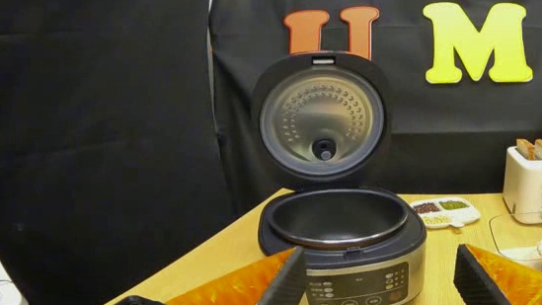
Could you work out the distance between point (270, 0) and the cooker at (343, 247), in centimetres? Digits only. 94.7
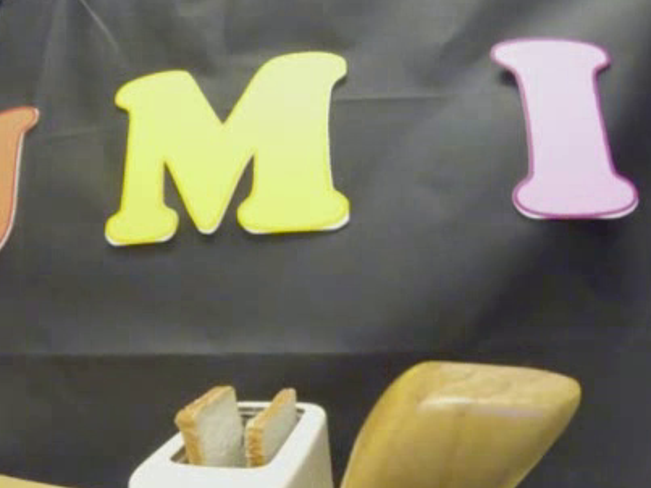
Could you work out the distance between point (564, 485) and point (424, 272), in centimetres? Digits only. 38.7
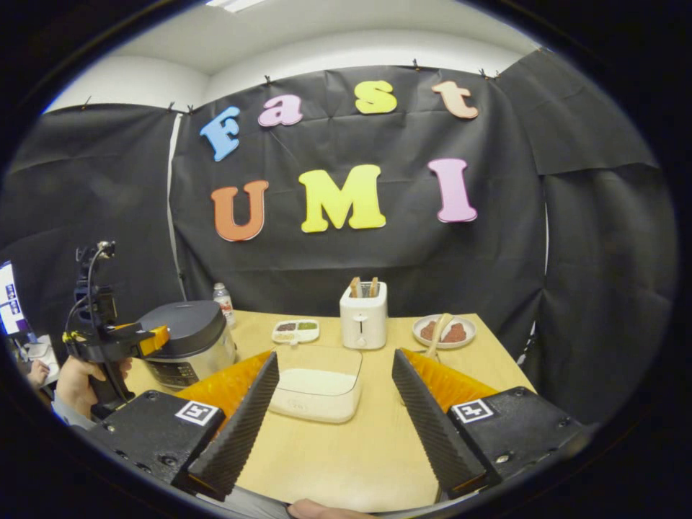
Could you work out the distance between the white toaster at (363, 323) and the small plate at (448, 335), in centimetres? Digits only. 27.6
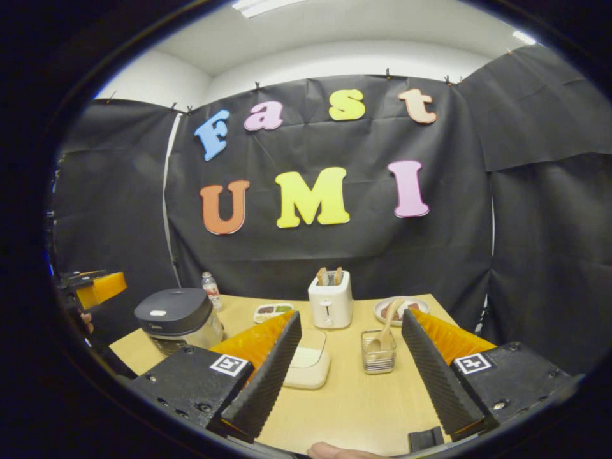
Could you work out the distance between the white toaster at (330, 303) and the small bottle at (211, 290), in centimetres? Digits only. 51.0
